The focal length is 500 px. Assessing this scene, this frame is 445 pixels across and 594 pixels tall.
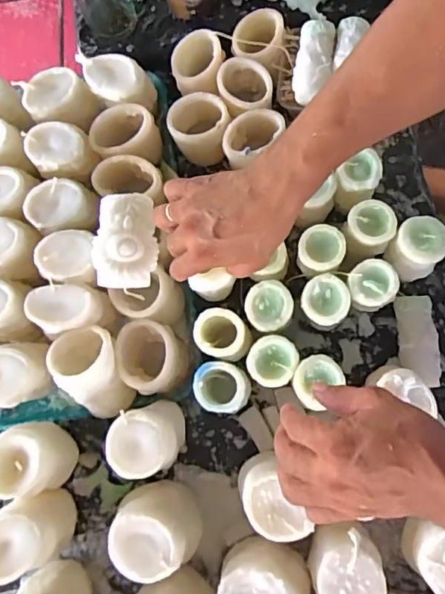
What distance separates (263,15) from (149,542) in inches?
23.32

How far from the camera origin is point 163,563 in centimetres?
49.9

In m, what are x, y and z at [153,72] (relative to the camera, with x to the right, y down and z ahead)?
(-0.096, -0.312, 0.661)

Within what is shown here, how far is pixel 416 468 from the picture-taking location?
0.359 metres

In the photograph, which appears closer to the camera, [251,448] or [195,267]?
[195,267]

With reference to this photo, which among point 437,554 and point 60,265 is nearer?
point 437,554

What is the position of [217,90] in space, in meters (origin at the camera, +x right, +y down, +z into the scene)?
(-0.006, -0.254, 0.581)

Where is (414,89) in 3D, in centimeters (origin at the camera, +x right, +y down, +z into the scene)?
(14.7, -15.8, 35.5)

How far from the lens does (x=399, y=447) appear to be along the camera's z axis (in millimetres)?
361

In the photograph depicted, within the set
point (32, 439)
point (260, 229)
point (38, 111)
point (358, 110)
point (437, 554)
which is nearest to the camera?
point (358, 110)

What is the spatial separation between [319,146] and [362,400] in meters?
0.200

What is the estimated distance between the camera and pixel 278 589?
1.588 feet

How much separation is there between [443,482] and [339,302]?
0.207 metres

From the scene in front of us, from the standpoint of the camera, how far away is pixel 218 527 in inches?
23.45

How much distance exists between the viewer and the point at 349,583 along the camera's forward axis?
0.480 meters

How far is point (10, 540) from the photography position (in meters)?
0.508

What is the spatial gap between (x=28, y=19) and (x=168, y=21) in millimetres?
1028

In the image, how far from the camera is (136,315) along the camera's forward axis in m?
0.554

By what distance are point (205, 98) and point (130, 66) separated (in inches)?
3.87

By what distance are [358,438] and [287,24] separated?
512mm

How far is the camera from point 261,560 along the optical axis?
0.509 meters

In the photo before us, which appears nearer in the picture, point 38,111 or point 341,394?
point 341,394

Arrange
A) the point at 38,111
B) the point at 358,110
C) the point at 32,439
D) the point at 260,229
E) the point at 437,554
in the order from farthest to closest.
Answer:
the point at 38,111 → the point at 32,439 → the point at 437,554 → the point at 260,229 → the point at 358,110
